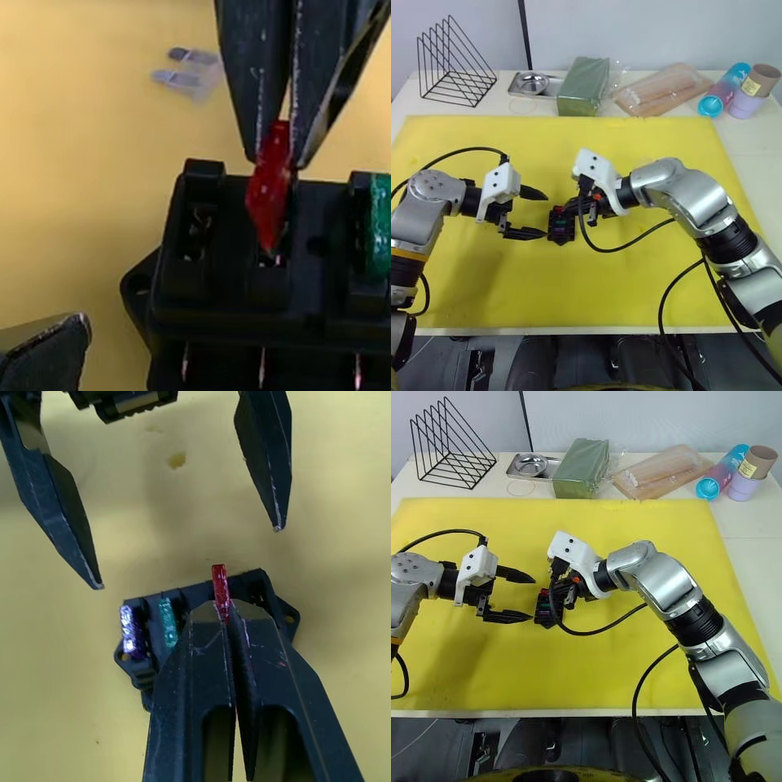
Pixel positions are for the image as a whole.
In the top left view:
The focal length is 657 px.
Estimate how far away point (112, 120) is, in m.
0.18
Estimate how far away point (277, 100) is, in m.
0.10
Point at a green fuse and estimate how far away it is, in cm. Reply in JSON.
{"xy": [378, 218], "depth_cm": 11.2}
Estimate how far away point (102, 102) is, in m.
0.18
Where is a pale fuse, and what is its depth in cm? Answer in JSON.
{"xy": [182, 75], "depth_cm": 18.7}
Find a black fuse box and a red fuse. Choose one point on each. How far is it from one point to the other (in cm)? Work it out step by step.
Black fuse box: at (317, 298), depth ≈ 11.4 cm
Red fuse: at (268, 198), depth ≈ 10.5 cm
Gap across the image ≈ 1.8 cm
Depth gap = 11.4 − 10.5 = 0.9 cm
Distance = √(gap across the image² + depth gap²) = √(1.8² + 0.9²) = 2.0 cm
